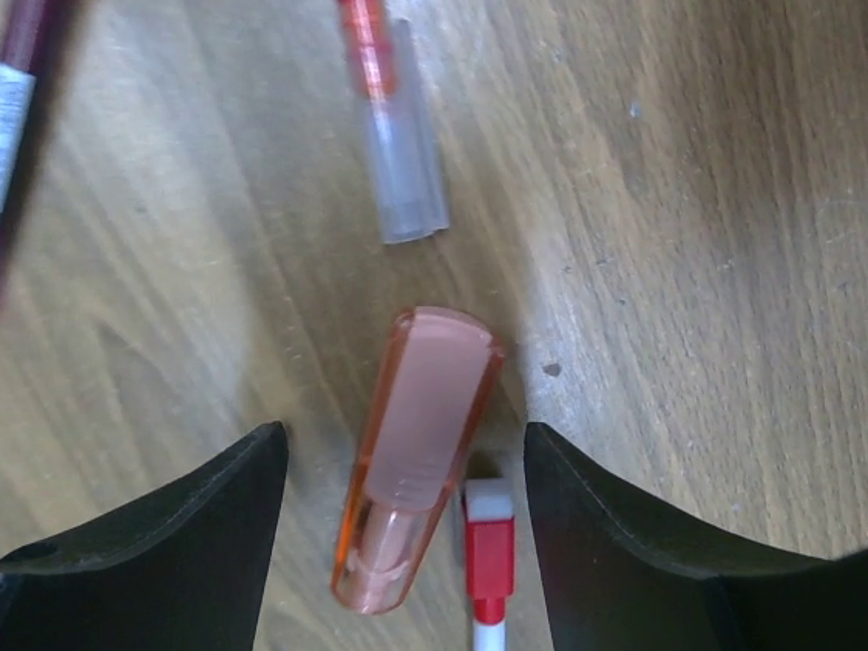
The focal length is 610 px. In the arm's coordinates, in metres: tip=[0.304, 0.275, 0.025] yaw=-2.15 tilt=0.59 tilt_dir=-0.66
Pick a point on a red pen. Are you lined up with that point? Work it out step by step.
Red pen: at (37, 10)
Spot straight below the gripper: (402, 437)
Offset right in the image ≈ -0.069 m
Offset up in the image ≈ 0.094 m
Image right, in the arm's axes = (cos(yaw), sin(yaw)) = (cos(-2.15), sin(-2.15)) = (-0.547, -0.837)
Image up, in the arm's axes = (-sin(yaw), cos(yaw)) = (0.837, -0.547)
Move = offset right · image right + offset up · image up = -0.069 · (-0.547, -0.837) + 0.094 · (0.837, -0.547) = (0.116, 0.006) m
Target = tip + move = (0.304, 0.275) + (0.116, 0.006) = (0.420, 0.281) m
Length of the move = √(0.116² + 0.006²) = 0.116 m
Lined up (within 0.02 m)? 0.116 ≥ 0.02, so no
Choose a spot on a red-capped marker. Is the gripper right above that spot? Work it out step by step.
Red-capped marker: at (490, 517)
Spot straight below the gripper: (402, 437)
Offset right in the image ≈ 0.022 m
Offset up in the image ≈ -0.021 m
Image right, in the arm's axes = (cos(yaw), sin(yaw)) = (cos(-2.15), sin(-2.15)) = (-0.547, -0.837)
Image up, in the arm's axes = (-sin(yaw), cos(yaw)) = (0.837, -0.547)
Move = offset right · image right + offset up · image up = 0.022 · (-0.547, -0.837) + (-0.021) · (0.837, -0.547) = (-0.030, -0.007) m
Target = tip + move = (0.304, 0.275) + (-0.030, -0.007) = (0.274, 0.268) m
Length of the move = √((-0.030)² + (-0.007)²) = 0.031 m
Lined up (within 0.02 m)? 0.031 ≥ 0.02, so no
